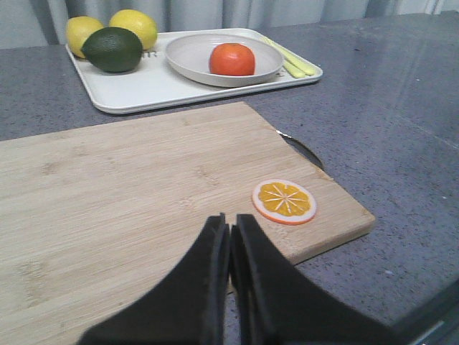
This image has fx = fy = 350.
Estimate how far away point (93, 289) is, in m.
0.237
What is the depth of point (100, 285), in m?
0.239
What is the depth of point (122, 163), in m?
0.347
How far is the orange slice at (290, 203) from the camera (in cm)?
31.2
